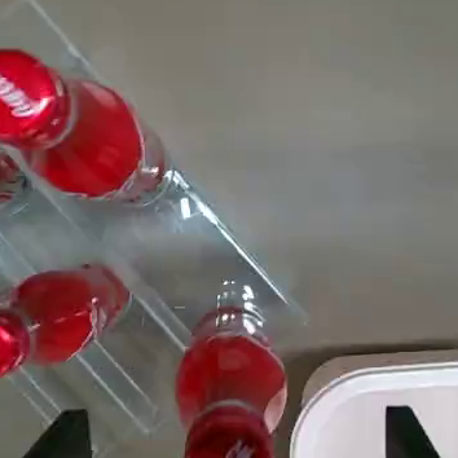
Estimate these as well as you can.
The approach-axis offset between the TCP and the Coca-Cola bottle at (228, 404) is 1.6 cm.
